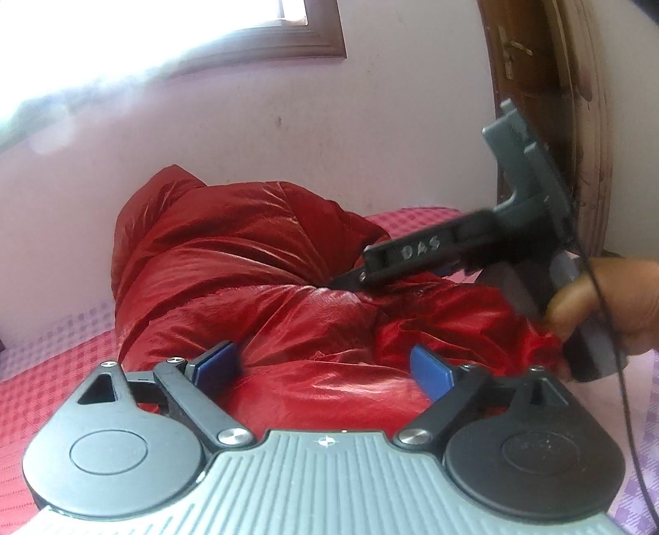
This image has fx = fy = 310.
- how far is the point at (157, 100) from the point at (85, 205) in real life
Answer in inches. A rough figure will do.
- 8 inches.
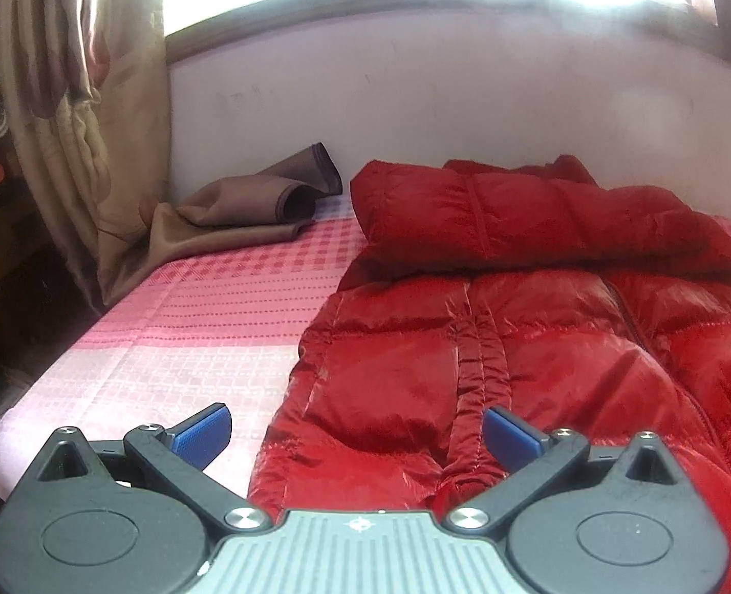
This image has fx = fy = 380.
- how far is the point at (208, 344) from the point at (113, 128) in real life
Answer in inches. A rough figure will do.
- 22 inches.
